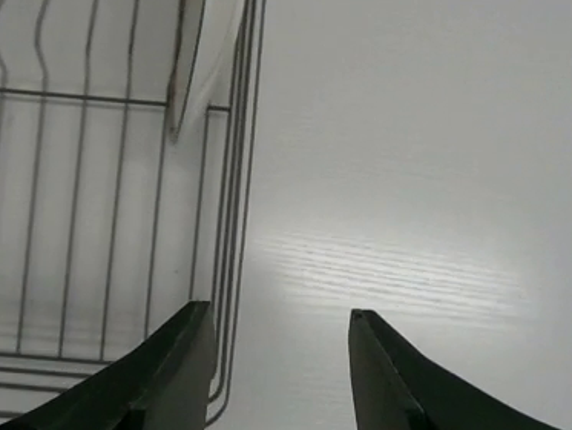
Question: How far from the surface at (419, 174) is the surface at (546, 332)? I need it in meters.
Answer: 0.156

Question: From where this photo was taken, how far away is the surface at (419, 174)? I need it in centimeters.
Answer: 46.7

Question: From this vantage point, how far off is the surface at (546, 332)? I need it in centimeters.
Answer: 45.9

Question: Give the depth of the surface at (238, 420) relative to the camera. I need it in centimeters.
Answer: 44.1

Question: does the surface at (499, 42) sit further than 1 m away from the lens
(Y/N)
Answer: N

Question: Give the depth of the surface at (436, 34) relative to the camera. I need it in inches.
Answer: 18.9

